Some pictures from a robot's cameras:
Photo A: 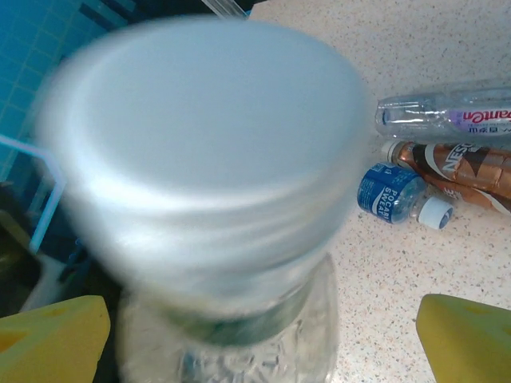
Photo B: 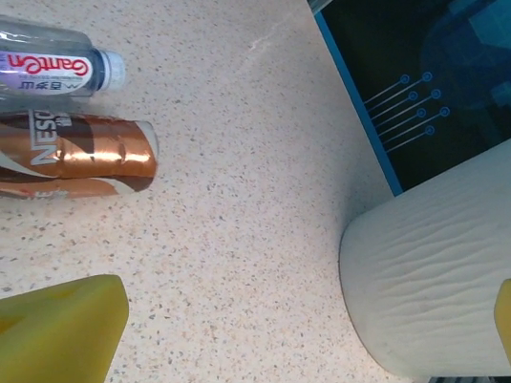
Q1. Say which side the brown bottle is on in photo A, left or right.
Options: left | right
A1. right

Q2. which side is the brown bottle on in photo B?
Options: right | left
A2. left

